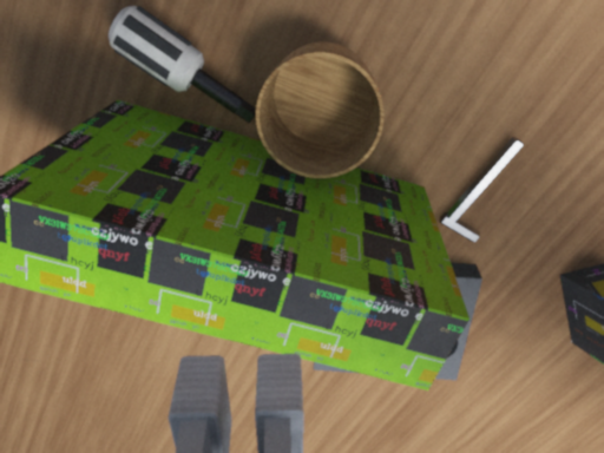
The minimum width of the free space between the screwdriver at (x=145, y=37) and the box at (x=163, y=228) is 13 millimetres.
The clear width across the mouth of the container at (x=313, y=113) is 59 millimetres.
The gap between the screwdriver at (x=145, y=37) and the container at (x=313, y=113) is 6 millimetres.
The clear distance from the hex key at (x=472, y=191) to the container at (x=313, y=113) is 75 millimetres.
